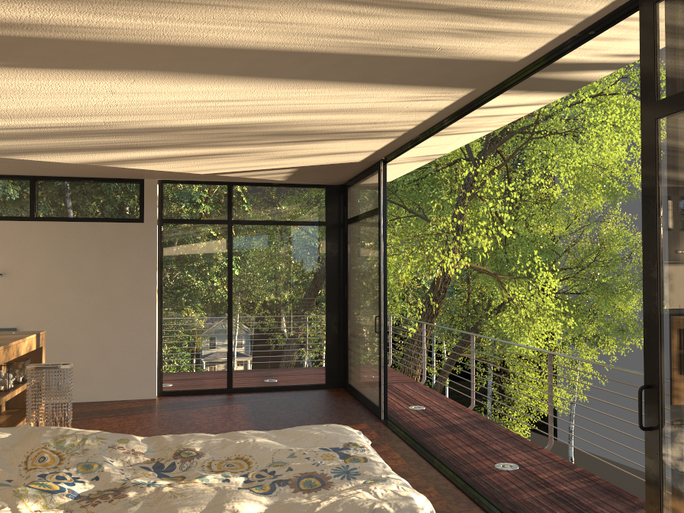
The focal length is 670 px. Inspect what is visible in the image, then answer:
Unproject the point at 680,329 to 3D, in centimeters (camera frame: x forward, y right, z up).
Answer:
(228, 118, -26)

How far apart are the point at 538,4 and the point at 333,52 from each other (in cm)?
82

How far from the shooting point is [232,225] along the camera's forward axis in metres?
8.05

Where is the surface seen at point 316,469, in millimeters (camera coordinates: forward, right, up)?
(2857, -105, -896)

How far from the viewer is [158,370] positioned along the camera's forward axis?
7857 millimetres

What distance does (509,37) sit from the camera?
2853 mm

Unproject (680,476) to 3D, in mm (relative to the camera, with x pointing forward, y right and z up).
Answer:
(2280, 1180, -767)

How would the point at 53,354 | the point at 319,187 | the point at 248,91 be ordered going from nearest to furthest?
the point at 248,91 < the point at 53,354 < the point at 319,187

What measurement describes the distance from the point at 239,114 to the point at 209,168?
1.83 m

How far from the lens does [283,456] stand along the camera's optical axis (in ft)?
10.0

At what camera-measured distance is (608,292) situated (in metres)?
17.1

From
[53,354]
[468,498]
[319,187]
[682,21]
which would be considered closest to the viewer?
[682,21]

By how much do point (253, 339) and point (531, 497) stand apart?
4.55 m

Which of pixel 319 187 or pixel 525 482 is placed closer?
pixel 525 482

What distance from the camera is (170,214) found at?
26.0ft

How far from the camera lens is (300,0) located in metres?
2.12

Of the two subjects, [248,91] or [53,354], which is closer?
[248,91]

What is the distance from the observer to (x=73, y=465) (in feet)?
9.24

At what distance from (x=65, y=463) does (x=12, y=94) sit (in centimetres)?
149

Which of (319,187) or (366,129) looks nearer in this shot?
(366,129)

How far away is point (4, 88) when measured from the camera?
262 centimetres

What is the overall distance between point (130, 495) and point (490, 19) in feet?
7.24

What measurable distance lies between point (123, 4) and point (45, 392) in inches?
116
